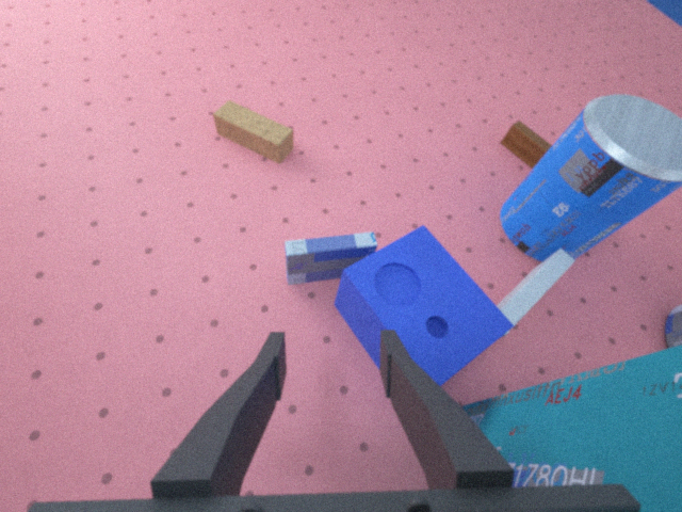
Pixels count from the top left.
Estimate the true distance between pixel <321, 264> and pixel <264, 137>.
12.9 centimeters
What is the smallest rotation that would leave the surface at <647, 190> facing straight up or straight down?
90°
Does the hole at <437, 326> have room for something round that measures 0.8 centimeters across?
yes
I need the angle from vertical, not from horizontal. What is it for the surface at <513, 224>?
0°
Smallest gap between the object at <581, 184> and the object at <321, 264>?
12.7 centimeters
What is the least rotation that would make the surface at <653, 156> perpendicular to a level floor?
90°
